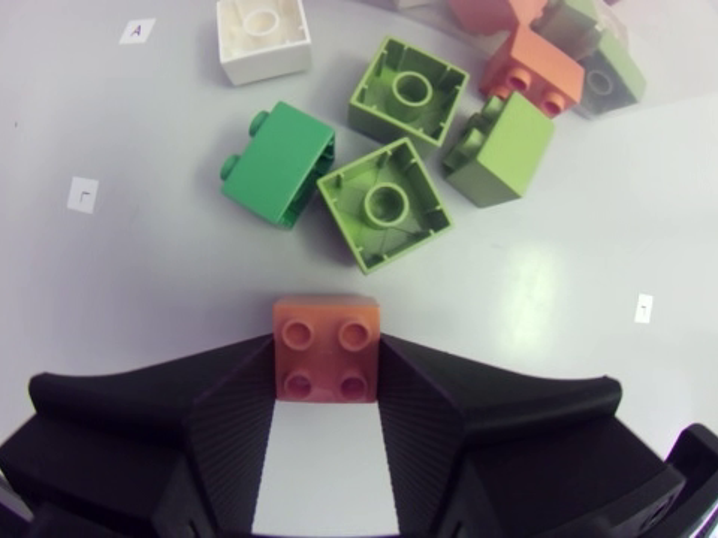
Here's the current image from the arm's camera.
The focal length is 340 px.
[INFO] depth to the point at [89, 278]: 11 cm
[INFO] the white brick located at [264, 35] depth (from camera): 9 cm
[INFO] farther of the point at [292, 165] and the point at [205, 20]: The point at [205, 20]
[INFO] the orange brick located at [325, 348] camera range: 9 cm
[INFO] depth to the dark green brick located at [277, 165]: 9 cm
